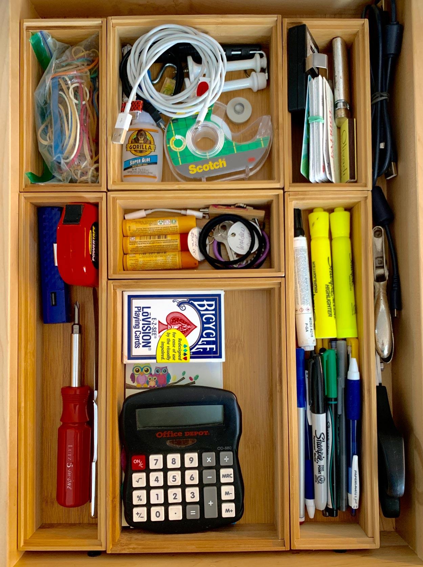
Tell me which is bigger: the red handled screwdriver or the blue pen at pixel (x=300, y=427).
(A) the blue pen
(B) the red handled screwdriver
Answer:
B
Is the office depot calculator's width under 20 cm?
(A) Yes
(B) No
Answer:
A
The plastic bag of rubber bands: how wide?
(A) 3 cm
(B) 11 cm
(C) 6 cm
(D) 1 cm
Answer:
C
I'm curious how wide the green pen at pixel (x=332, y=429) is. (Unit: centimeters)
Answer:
1 cm.
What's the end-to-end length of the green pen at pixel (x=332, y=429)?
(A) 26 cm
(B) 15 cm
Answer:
B
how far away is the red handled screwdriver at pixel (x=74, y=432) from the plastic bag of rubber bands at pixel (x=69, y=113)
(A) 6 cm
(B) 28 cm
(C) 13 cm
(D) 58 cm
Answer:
B
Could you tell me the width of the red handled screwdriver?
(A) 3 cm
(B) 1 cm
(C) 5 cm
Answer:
A
